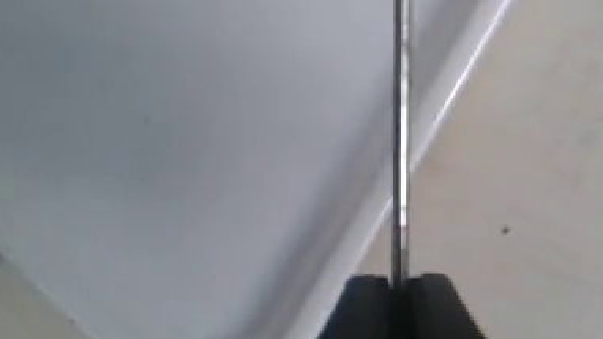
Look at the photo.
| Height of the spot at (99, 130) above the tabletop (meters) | 0.000 |
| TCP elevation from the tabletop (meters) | 0.064 |
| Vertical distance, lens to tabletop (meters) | 0.179 |
